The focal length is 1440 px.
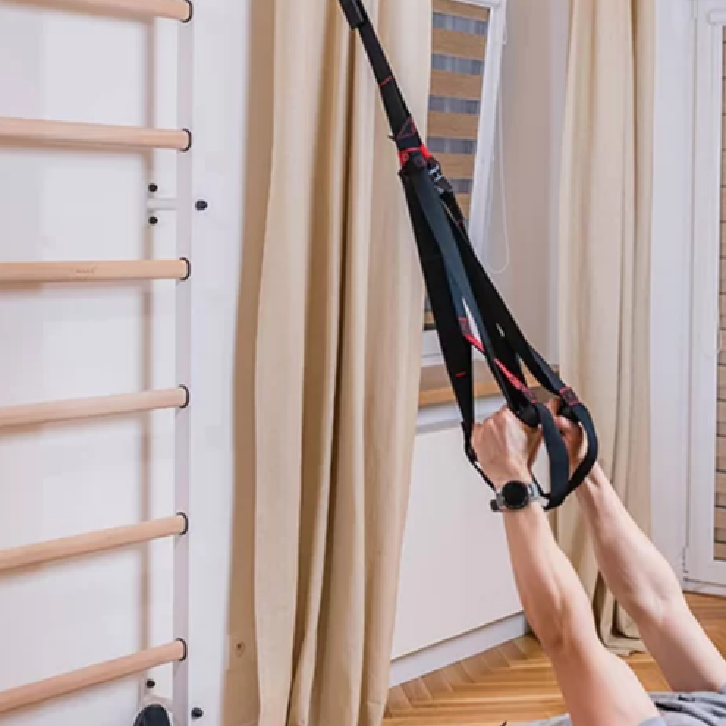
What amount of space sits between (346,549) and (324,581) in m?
0.10

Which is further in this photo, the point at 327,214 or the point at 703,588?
the point at 703,588

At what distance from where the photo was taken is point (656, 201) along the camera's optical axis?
4.66m

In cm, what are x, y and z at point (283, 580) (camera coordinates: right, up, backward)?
(-17, -47, -315)

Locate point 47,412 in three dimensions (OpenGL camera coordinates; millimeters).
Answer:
(-569, -88, -2635)

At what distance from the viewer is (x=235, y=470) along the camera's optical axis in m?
3.21

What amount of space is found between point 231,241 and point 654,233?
6.46 ft

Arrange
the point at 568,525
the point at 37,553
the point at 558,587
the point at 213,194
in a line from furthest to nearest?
1. the point at 568,525
2. the point at 213,194
3. the point at 37,553
4. the point at 558,587

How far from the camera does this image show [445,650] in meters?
4.07

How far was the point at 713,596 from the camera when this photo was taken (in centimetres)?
485

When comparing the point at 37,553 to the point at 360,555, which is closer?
the point at 37,553

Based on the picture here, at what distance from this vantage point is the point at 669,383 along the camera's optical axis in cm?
482

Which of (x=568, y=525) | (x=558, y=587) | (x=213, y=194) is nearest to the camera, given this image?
(x=558, y=587)

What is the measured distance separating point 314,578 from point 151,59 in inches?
46.3

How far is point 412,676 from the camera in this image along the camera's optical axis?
13.0 ft

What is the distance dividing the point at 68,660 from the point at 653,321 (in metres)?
2.50

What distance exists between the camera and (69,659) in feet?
9.47

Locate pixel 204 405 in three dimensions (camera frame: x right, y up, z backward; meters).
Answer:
(-0.34, -0.09, -3.11)

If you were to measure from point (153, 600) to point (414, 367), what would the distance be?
2.64 ft

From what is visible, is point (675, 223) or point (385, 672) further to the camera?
point (675, 223)

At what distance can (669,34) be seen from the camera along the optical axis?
465 centimetres

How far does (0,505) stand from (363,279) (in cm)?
94

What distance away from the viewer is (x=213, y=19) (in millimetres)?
3070
